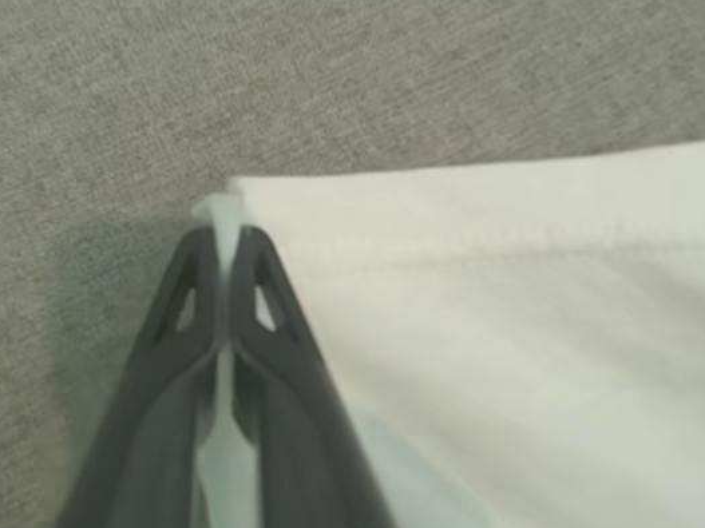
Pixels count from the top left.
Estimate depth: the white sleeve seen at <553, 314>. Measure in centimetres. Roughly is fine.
14 centimeters

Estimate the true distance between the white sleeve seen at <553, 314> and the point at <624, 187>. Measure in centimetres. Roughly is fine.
3 centimeters

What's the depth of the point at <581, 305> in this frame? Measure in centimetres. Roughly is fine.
14 centimeters

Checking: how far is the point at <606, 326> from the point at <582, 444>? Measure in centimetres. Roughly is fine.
2 centimeters

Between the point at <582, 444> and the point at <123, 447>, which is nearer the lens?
the point at <123, 447>

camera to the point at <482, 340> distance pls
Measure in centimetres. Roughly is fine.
14 centimeters

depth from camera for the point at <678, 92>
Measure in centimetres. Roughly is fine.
15 centimeters

